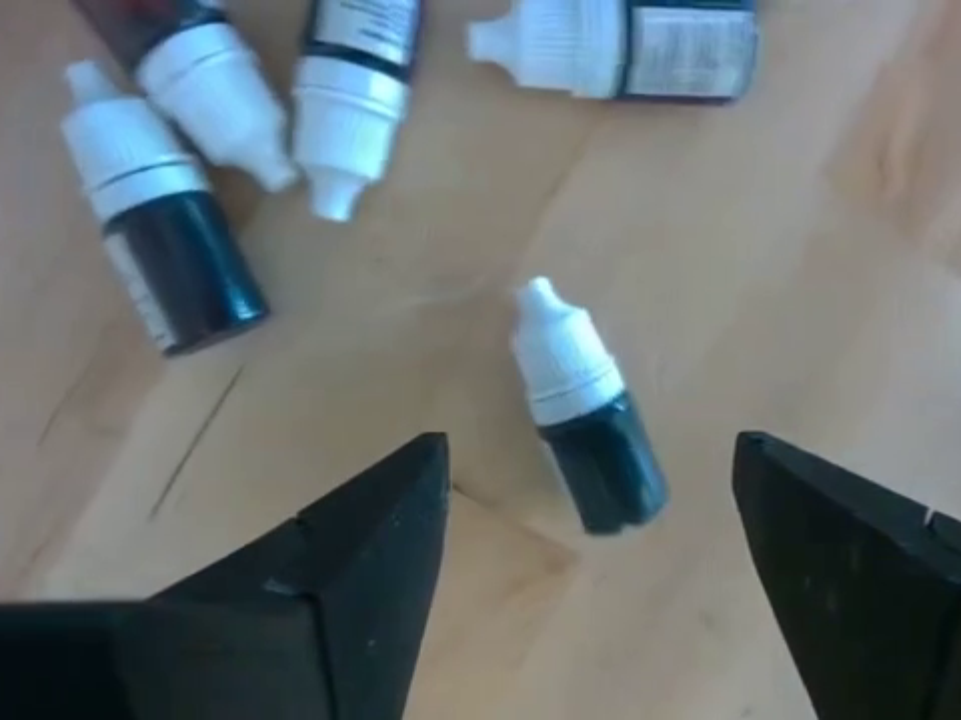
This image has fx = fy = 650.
1. Would a block dropped immediately to the image-left of the dark bottle at x=173, y=251 crowd the space between the dark bottle at x=173, y=251 and the white dropper cap at x=555, y=41?
(a) no
(b) yes
(a) no
2. A puck slides from the dark bottle at x=173, y=251 horizontally toward the left border of the image. Will it go over the image's central vertical line?
(a) no
(b) yes
(a) no
